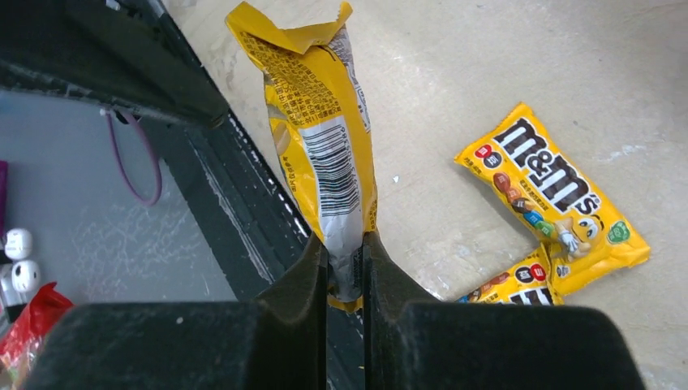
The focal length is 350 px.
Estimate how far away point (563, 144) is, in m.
0.251
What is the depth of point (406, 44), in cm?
30.4
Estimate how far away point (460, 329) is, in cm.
3.3
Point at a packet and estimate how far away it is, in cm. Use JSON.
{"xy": [514, 158], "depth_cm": 24.6}
